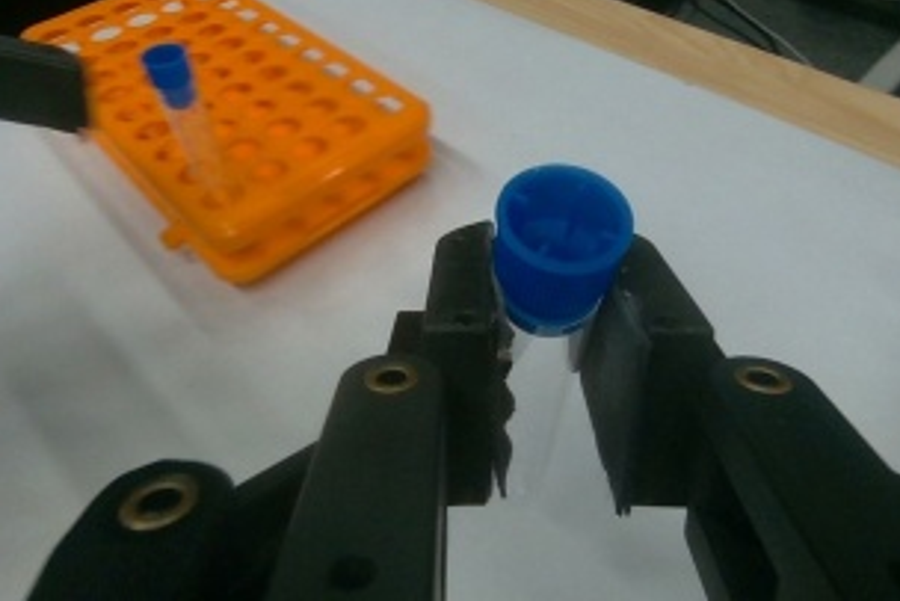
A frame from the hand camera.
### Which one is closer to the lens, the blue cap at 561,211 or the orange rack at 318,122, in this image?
the blue cap

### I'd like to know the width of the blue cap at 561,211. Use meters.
0.016 m

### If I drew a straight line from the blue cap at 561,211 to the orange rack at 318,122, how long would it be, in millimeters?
249 mm

